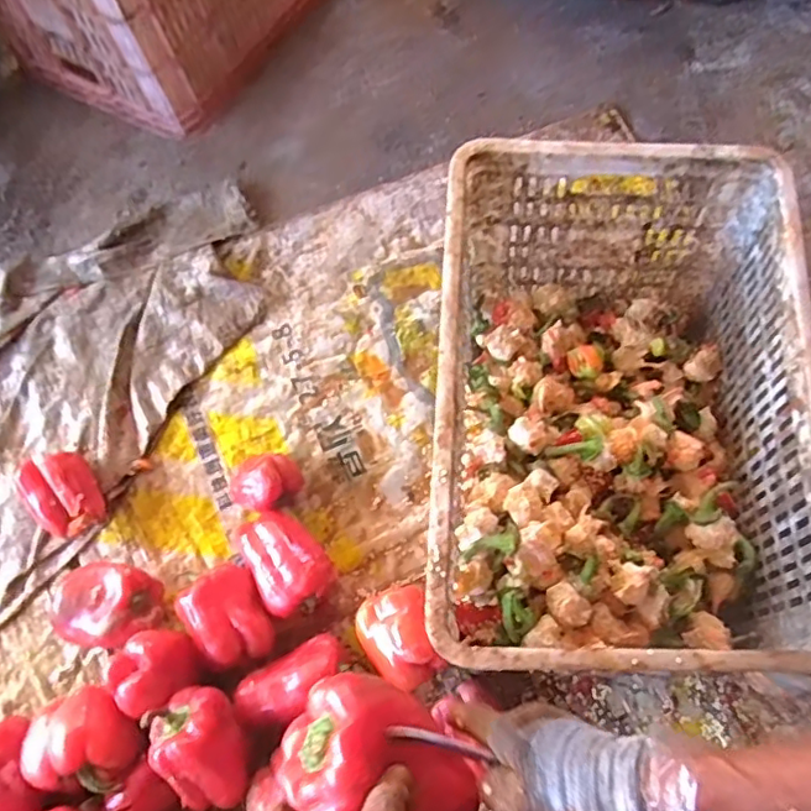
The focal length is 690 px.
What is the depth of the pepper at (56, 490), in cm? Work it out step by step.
Opposite edges: (42, 455), (83, 532)
Real span ≈ 10.4 cm
Span in pixels = √((83 - 42)² + (532 - 455)²) = 87 px
Distance = focal length · real span / span in pixels = 690 · 10.4 / 87 = 82.5 cm
